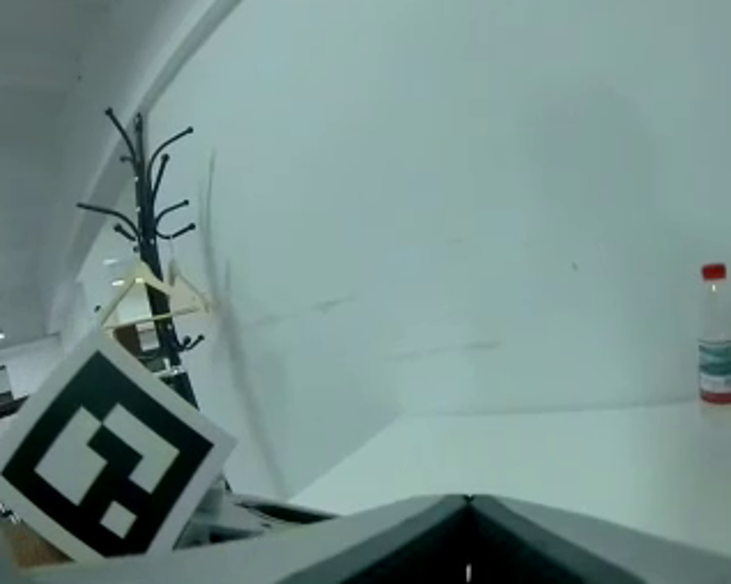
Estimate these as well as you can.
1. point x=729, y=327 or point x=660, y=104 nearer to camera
point x=729, y=327
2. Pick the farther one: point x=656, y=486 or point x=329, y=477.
point x=329, y=477
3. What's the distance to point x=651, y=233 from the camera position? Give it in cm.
42.0 cm
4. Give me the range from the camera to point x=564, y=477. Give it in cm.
36.0 cm
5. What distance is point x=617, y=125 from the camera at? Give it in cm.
43.7 cm
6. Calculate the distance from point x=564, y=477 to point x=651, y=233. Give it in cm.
40.0 cm
